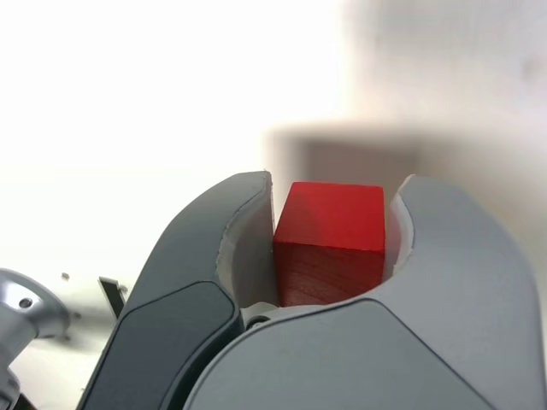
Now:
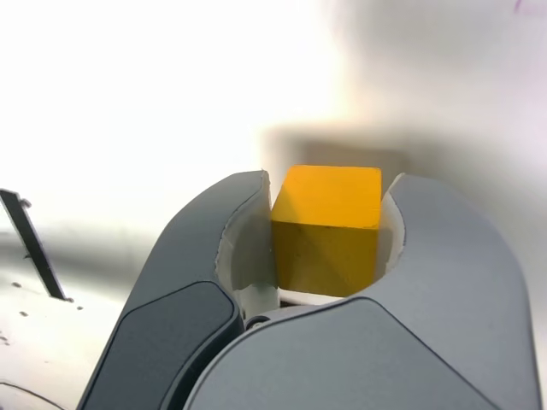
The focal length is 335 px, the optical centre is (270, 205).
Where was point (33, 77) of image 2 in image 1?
[143, 201]
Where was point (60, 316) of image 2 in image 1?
hidden
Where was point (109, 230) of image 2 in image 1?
hidden
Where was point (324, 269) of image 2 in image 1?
hidden
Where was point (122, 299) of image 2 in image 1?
hidden
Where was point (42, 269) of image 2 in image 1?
hidden
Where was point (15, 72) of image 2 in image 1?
[128, 198]
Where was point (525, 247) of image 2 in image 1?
out of view
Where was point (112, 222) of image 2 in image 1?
hidden
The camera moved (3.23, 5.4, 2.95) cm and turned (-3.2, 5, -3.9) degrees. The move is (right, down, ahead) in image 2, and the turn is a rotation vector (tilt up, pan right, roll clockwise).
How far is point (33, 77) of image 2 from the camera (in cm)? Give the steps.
Same point in image 1: (143, 201)
Lens distortion: small
Without the rotation = (143, 201) rotated by (3.2, -5, 3.9) degrees = (109, 172)
Disparity in y = 172 - 77 = 95 px
Pixels from centre = 172 - 205 = -33 px
Depth = (focal length * move down - pixels from centre * move ahead) / disparity = (335 * 5.4 - (-33) * 2.95) / 95 = (1809 - (-97.35)) / 95 = 1906.35 / 95 = 20.1 cm
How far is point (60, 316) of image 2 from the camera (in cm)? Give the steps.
Same point in image 1: hidden, so can't triangulate
Depth ~ 38.8 cm
